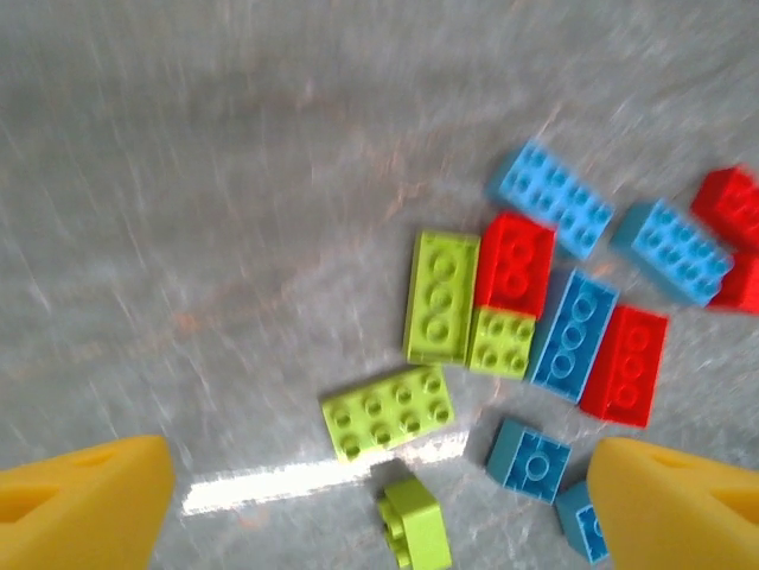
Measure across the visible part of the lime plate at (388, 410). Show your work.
True span ≈ 6.4 cm
Opposite edges: (327, 431), (447, 391)
Span in pixels = √((447 - 327)² + (431 - 391)²) = 126 px
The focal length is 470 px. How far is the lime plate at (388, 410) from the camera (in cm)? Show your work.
Depth = focal length × true span / span in pixels = 470 × 6.4 / 126 = 23.9 cm
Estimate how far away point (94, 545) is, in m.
0.069
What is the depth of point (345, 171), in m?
0.234
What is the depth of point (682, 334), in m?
0.290
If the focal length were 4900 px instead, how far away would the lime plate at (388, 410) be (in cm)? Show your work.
Depth = focal length × true span / span in pixels = 4900 × 6.4 / 126 = 248.9 cm
